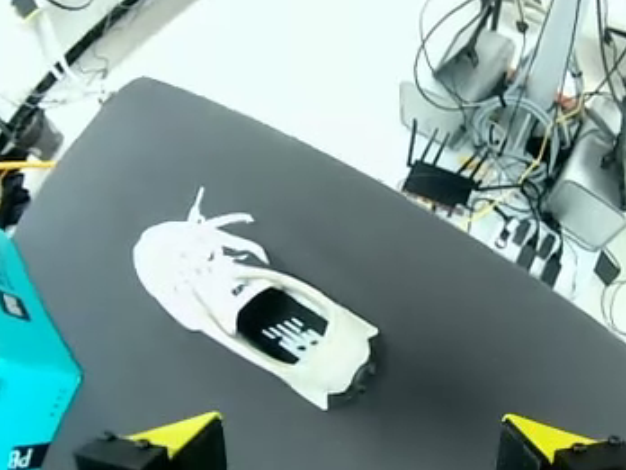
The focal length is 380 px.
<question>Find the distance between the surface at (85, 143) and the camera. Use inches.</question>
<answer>23.9</answer>
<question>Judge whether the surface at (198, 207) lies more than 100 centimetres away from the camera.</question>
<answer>no</answer>
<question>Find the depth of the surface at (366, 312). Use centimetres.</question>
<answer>36.5</answer>
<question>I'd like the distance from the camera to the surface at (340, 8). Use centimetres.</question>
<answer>183.9</answer>
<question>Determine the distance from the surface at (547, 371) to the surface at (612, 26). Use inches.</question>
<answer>93.7</answer>
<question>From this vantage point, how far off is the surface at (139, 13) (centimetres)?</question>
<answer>247.6</answer>
